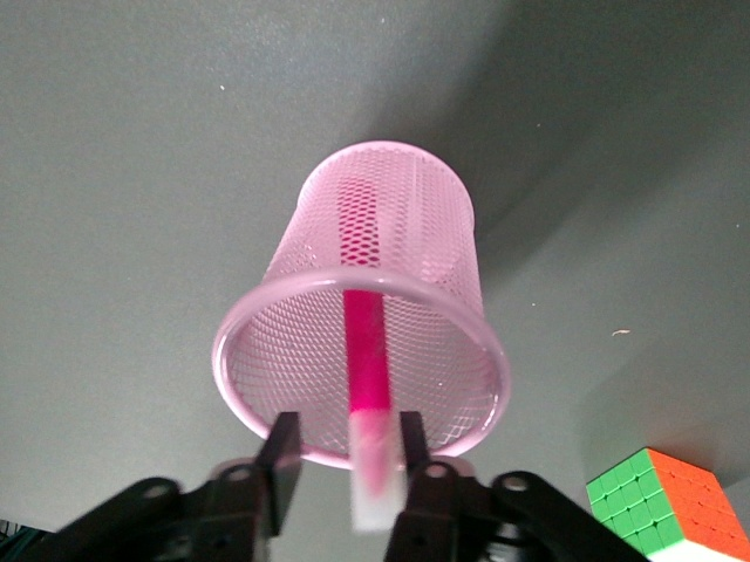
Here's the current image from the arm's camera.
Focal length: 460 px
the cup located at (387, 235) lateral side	right
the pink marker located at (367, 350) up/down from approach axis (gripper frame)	up by 42 millimeters
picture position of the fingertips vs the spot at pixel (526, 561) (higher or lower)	higher
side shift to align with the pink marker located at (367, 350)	right by 7 millimeters
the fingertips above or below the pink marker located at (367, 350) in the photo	below
